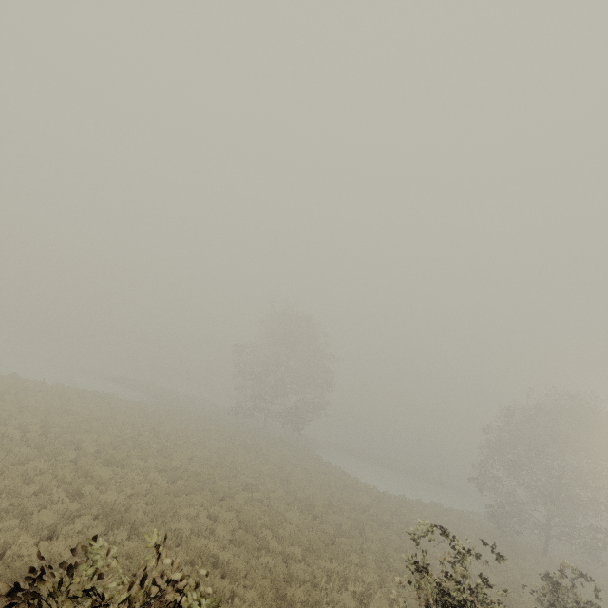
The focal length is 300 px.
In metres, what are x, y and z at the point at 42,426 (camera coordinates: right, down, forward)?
(-12.76, 5.95, 14.82)

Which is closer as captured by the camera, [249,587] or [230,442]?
[249,587]

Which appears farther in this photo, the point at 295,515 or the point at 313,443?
the point at 313,443

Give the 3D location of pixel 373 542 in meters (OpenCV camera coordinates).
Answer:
(3.64, 12.46, 15.86)

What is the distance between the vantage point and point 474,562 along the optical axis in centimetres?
1773

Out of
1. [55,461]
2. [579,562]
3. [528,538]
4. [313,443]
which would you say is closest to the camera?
[55,461]

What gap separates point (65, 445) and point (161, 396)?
27480 mm

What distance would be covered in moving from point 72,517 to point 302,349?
31.8 metres

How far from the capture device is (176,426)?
26.0m

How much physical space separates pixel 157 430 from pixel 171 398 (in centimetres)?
2273

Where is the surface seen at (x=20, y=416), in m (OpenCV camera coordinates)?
(-13.61, 5.40, 14.59)

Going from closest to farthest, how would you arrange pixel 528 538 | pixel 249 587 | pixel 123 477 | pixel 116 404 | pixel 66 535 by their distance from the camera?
pixel 66 535 → pixel 249 587 → pixel 123 477 → pixel 116 404 → pixel 528 538

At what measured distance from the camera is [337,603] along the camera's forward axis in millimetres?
9398

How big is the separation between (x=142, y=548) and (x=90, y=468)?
17.8 ft

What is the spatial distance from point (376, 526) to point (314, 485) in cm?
504

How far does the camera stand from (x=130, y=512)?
10039 mm

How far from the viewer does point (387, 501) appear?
2697 cm

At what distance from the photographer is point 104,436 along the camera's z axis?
53.0ft

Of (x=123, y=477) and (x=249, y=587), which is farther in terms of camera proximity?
(x=123, y=477)

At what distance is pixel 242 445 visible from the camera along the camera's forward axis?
27969mm

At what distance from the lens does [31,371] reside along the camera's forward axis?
97.7 feet
